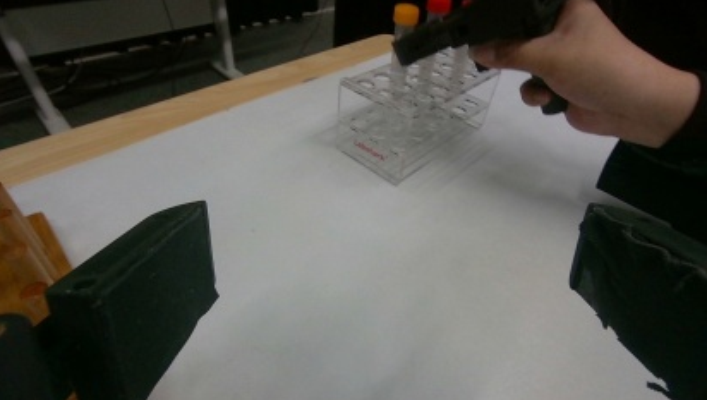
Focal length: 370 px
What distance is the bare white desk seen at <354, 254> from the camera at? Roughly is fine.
0.28 m
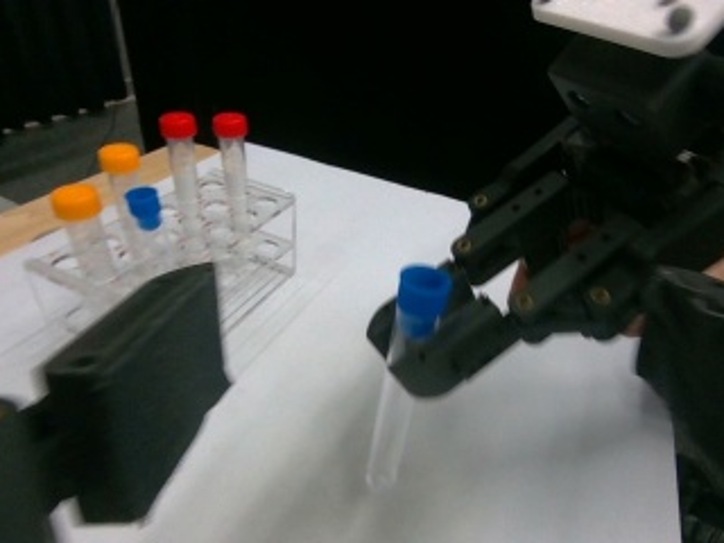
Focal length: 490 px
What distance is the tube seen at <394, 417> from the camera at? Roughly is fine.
0.19 m
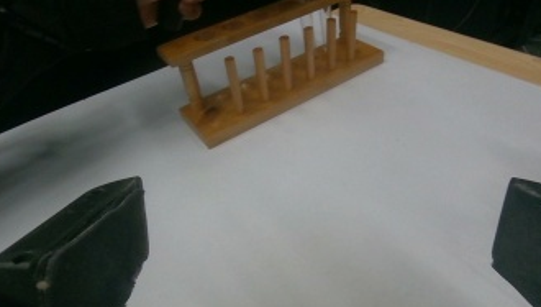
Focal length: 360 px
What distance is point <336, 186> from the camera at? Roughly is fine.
0.29 m
